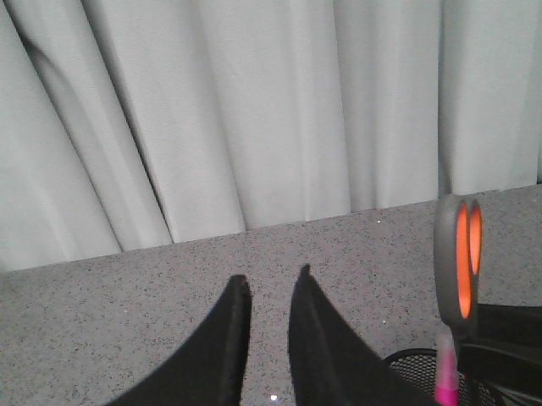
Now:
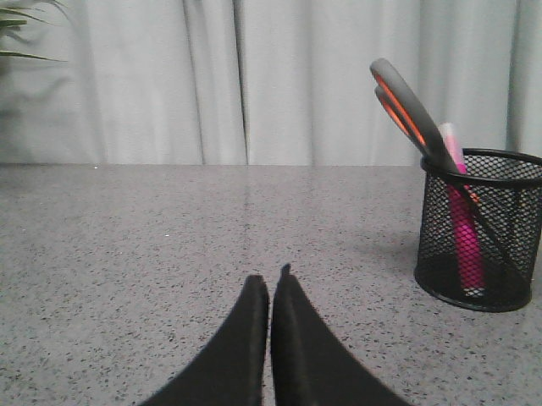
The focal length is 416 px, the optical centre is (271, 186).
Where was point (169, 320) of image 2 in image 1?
out of view
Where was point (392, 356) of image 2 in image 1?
out of view
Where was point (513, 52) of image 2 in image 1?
[440, 81]
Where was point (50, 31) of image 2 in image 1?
out of view
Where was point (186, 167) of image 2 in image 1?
[103, 264]
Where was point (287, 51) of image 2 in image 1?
[193, 125]
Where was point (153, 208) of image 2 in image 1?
[77, 380]
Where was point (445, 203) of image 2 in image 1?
out of view
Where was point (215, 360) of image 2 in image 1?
on the gripper
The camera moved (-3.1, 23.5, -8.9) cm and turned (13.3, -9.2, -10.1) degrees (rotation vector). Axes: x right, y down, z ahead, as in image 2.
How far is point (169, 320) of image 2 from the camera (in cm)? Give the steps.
In image 1: out of view, so can't triangulate
Depth by eye ≈ 29.0 cm
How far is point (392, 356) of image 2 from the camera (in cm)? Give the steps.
In image 1: out of view, so can't triangulate
Depth by eye ≈ 25.1 cm
